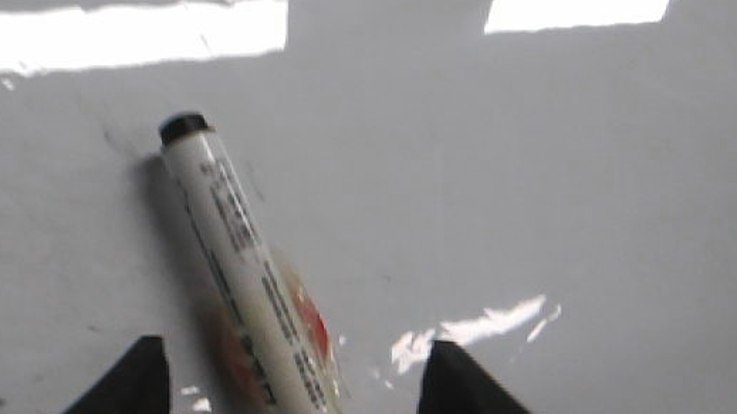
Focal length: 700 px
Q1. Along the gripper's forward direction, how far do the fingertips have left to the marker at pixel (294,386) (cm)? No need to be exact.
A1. It's 5 cm.

